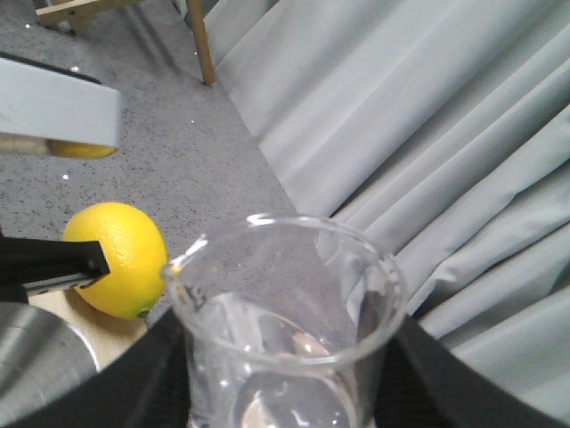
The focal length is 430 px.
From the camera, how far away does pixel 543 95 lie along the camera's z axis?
1.563ft

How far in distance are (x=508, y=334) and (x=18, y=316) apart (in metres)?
0.49

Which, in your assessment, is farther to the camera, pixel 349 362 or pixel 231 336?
pixel 231 336

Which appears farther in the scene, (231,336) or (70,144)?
(70,144)

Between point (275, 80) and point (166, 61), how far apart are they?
0.18 metres

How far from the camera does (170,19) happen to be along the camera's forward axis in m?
0.84

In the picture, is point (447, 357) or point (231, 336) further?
point (231, 336)

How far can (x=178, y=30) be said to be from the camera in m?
0.83

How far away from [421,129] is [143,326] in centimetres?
44.3

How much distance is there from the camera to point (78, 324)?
297mm

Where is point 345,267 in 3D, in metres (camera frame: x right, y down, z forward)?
(0.015, 0.016, 0.114)

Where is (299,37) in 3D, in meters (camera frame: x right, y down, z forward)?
(0.018, -0.264, 0.696)

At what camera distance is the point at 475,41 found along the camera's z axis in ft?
1.77

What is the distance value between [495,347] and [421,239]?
146 millimetres

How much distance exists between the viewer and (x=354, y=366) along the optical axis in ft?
0.28

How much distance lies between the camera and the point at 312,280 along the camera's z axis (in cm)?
11.9

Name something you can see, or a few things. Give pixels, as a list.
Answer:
- beaker (285, 338)

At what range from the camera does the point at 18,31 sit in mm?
493
